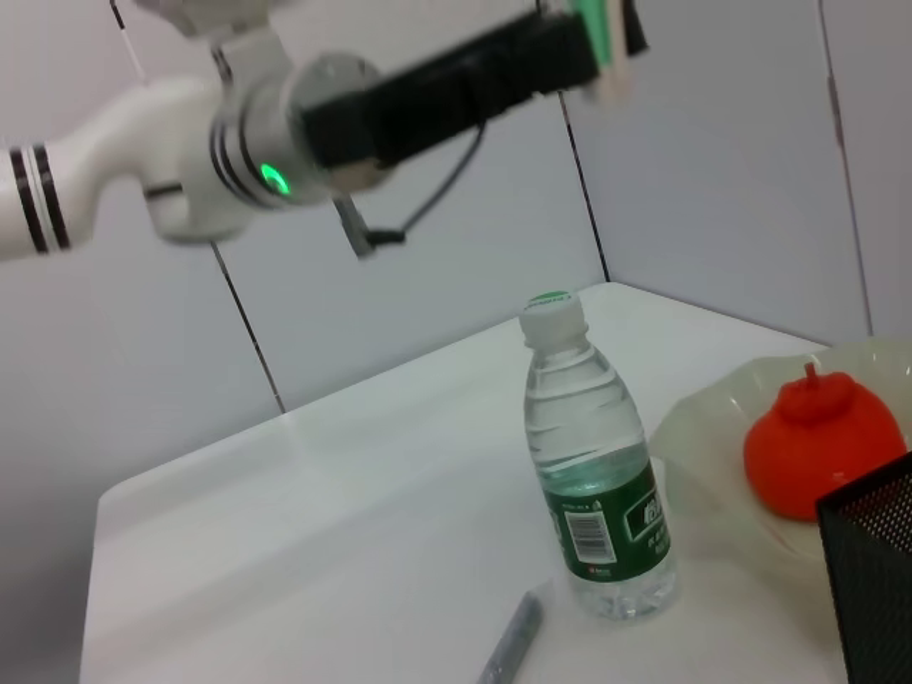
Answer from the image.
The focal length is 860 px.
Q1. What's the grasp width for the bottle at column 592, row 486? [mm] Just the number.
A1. 58

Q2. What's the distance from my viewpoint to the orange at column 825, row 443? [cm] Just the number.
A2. 48.1

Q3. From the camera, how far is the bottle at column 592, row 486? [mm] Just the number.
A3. 436

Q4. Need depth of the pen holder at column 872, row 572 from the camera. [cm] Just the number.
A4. 31.2

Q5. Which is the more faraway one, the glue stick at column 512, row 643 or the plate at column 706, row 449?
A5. plate

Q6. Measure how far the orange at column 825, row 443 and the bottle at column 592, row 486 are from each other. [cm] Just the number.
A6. 14.3

